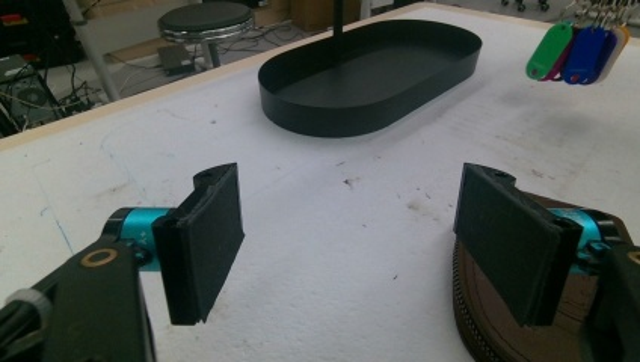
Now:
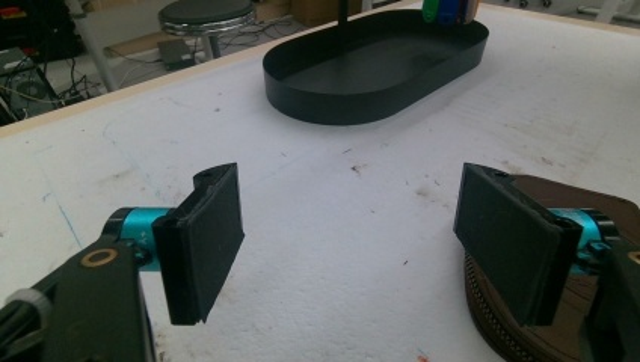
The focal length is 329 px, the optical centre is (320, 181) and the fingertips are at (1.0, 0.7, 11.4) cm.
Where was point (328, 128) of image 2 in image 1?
[322, 141]
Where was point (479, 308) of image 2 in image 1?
[465, 323]
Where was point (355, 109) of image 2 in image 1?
[349, 121]
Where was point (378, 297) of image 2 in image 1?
[367, 313]
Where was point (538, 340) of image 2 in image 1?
[512, 351]
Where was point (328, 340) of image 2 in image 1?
[317, 356]
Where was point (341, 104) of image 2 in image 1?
[335, 117]
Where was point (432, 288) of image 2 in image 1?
[420, 303]
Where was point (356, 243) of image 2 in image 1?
[348, 258]
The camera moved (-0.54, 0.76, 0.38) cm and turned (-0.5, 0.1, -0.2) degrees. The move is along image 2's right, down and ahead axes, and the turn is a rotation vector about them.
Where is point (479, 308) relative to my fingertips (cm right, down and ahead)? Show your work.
Match in image 1: (465, 323)
Lens distortion: small
Without the rotation = (465, 323) rotated by (0.5, -0.1, 0.2) degrees = (463, 320)
Parallax in x = 463 - 479 = -16 px
Pixels from centre = 463 - 320 = 143 px
Depth = (focal length * move right - pixels from centre * move ahead) / parallax = (329 * (-0.54) - 143 * 0.38) / (-16) = (-177.66 - 54.34) / (-16) = -232 / (-16) = 14.5 cm
Right of the camera = (x - centre x) * depth / focal length = (479 - 320) * 14.5 / 329 = 7.0 cm
Down from the camera = (y - centre y) * depth / focal length = (308 - 181) * 14.5 / 329 = 5.6 cm
From the fingertips = (right, down, depth) - fingertips = (7.0, 5.6, 14.5) - (1.0, 0.7, 11.4) = (6.0, 4.9, 3.1) cm
Is that point where the fingertips would close? no
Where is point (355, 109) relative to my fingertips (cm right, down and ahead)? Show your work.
Match in image 1: (349, 121)
Lens distortion: small
Without the rotation = (349, 121) rotated by (0.5, -0.1, 0.2) degrees = (349, 118)
Parallax in y = 118 - 109 = 9 px, too small to triangulate
Depth: about 27.8 cm
Right of the camera = (x - centre x) * depth / focal length = (355 - 320) * 27.8 / 329 = 3.0 cm
Down from the camera = (y - centre y) * depth / focal length = (109 - 181) * 27.8 / 329 = -6.1 cm
From the fingertips = (right, down, depth) - fingertips = (3.0, -6.1, 27.8) - (1.0, 0.7, 11.4) = (2.0, -6.8, 16.4) cm
Is that point where the fingertips would close? no
